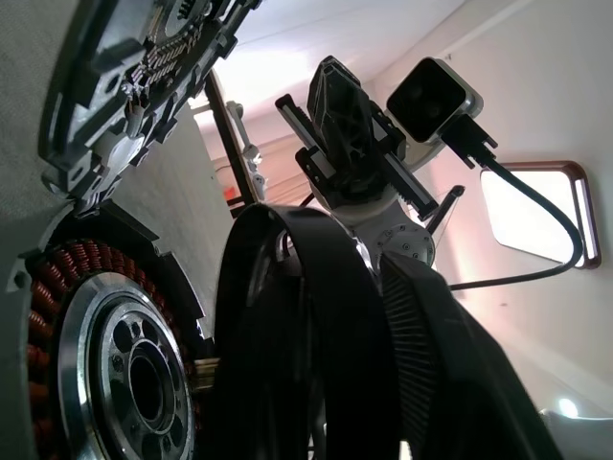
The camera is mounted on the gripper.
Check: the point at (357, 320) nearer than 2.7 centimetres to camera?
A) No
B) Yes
A

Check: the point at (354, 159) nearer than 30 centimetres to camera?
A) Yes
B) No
A

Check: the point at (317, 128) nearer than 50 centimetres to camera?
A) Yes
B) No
A

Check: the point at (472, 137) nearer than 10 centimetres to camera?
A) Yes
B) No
B

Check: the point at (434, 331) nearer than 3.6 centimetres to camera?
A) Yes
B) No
B

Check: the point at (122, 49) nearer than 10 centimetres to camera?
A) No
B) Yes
B

